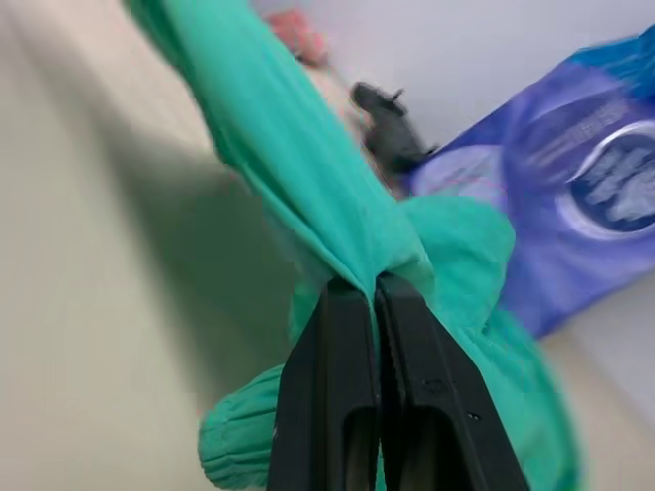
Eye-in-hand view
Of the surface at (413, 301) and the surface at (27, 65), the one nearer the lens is the surface at (413, 301).
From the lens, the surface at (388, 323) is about 7.5 cm away.
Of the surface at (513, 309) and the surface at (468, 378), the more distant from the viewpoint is the surface at (513, 309).
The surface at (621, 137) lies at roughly 42.8 cm from the camera.
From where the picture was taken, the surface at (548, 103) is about 46.3 cm away.
